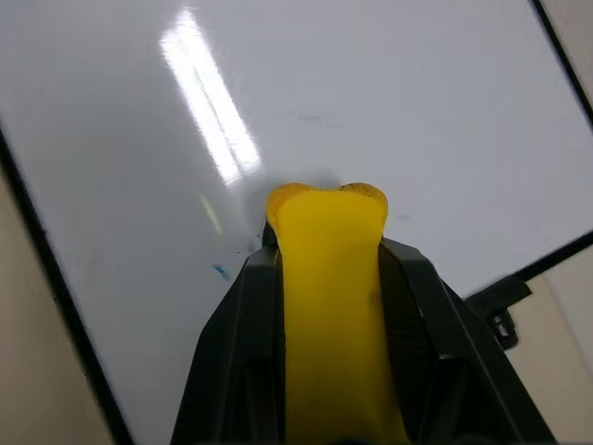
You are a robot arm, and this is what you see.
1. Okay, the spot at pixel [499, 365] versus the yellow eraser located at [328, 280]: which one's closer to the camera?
That's the spot at pixel [499, 365].
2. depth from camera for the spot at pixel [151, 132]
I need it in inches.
Approximately 3.9 in.
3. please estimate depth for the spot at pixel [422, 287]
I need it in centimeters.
7.6 cm from the camera.
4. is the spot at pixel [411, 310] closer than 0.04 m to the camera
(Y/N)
N
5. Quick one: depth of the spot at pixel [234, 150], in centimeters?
I'd say 10.6 cm.
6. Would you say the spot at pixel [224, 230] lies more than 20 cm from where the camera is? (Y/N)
N
